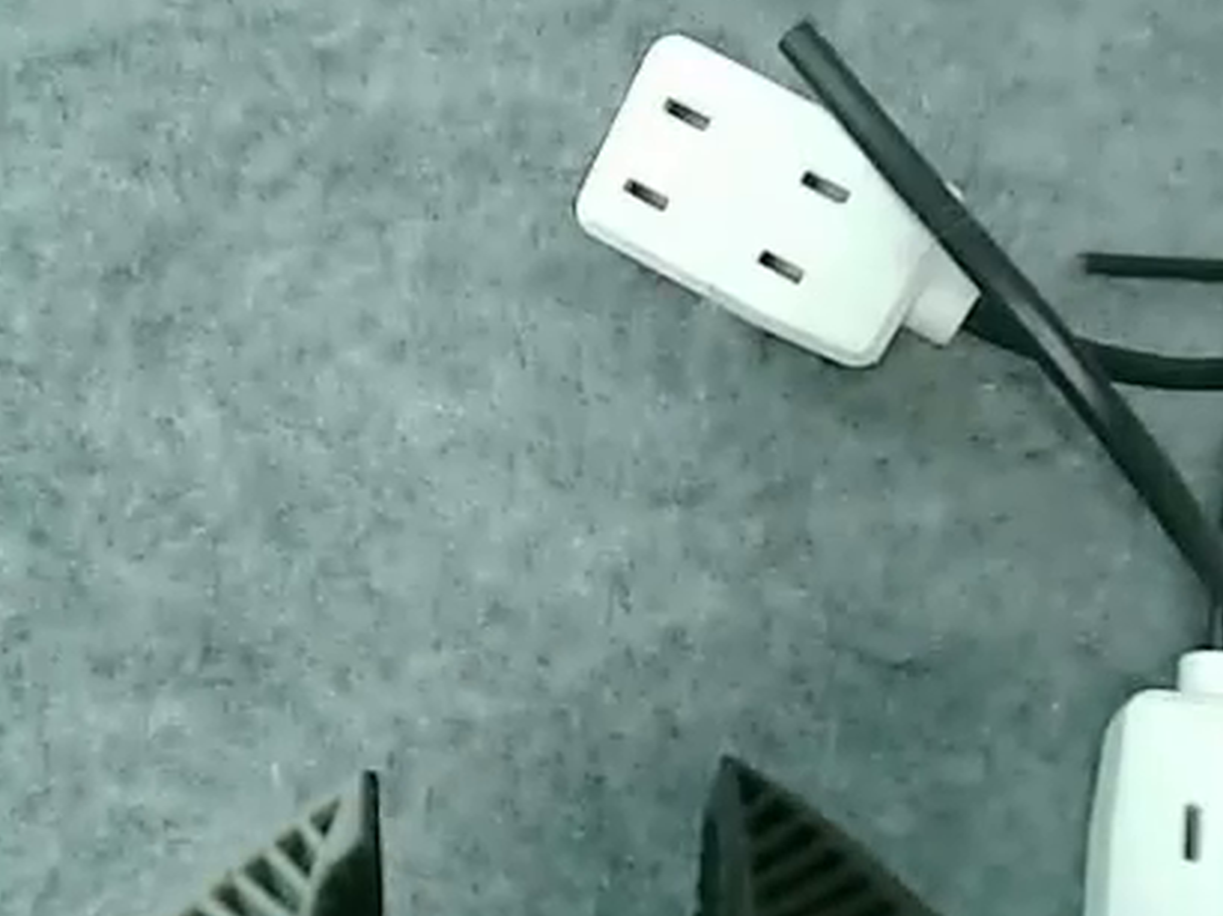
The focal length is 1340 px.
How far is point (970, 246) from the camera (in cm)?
17.6
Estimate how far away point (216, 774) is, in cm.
18.4
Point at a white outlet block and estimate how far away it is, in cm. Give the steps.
Pixel: (726, 183)
Opposite edges: (616, 122), (966, 316)
Size in pixels = sqrt((966 - 616)^2 + (316 - 122)^2) = 400 px
Real size: about 5.6 cm
Distance = focal length * real size / size in pixels = 1340 * 5.6 / 400 = 18.8 cm
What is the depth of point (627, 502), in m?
0.197
